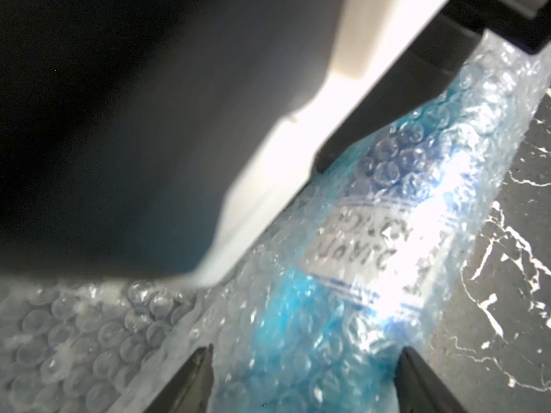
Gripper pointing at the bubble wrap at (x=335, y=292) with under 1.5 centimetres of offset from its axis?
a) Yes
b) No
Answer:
b
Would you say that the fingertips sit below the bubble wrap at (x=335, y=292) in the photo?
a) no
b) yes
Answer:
b
